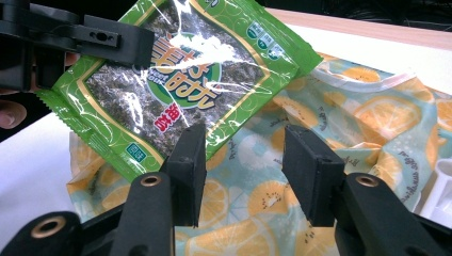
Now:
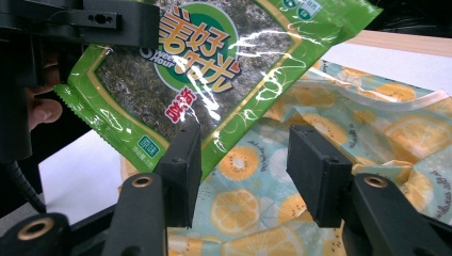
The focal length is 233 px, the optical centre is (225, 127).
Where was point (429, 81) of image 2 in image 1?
[389, 65]
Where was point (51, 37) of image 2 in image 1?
moved
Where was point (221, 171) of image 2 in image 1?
hidden
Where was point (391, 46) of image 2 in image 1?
[356, 32]
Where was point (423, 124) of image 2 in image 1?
[391, 104]
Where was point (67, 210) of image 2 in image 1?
[5, 214]
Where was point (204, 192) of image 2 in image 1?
hidden
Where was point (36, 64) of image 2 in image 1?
moved
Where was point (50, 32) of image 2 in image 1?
moved
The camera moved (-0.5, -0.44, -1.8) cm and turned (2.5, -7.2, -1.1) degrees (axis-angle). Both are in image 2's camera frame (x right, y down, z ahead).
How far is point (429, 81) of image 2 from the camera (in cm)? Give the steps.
Match in image 1: (389, 65)
Lens distortion: small
Corrected for the turn = (389, 65) rotated by (-2.5, 7.2, 1.1) degrees = (436, 74)
Disparity in x = 436 - 429 = 7 px, too small to triangulate
Depth by eye: about 28.5 cm
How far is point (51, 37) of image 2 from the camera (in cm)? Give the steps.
Match in image 1: it moved, so can't triangulate
Depth by eye: about 12.7 cm
